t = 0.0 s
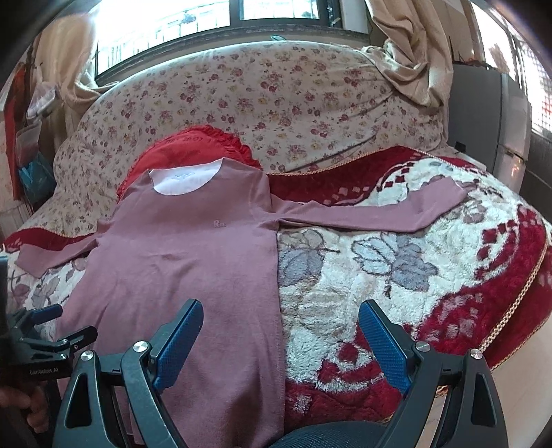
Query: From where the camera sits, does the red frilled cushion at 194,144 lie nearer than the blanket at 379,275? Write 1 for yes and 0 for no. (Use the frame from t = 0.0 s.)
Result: 0
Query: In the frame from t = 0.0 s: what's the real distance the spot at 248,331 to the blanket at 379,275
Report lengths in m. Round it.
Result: 0.18 m
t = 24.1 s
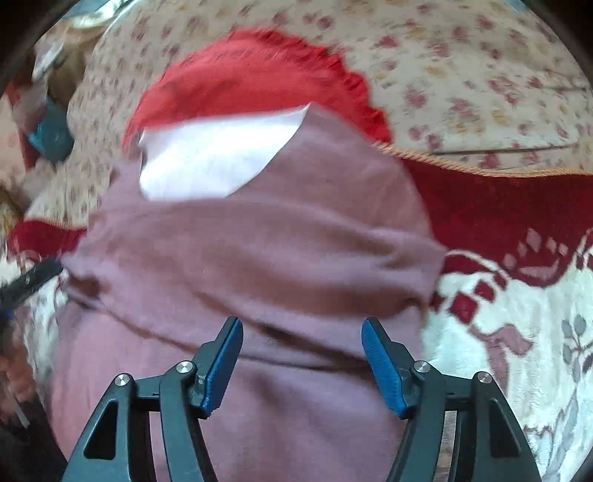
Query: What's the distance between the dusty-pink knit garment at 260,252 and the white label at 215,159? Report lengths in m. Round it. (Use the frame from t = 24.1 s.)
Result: 0.09 m
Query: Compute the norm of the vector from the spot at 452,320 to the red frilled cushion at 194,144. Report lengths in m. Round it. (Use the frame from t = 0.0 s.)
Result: 0.60 m
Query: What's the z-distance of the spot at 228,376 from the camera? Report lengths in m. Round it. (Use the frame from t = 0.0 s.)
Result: 0.16 m
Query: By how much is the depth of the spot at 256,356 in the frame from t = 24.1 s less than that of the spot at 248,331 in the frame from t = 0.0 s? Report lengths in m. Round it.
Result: 0.06 m
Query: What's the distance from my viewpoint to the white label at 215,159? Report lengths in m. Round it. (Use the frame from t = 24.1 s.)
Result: 0.16 m
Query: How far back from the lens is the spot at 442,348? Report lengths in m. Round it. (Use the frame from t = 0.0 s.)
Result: 0.16 m
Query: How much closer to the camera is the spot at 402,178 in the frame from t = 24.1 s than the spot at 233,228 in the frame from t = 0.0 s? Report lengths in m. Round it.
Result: 0.22 m
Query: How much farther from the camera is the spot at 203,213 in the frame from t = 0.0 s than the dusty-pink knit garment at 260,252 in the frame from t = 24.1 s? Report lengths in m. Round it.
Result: 0.23 m
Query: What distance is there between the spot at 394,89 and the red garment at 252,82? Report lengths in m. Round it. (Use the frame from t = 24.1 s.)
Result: 0.16 m
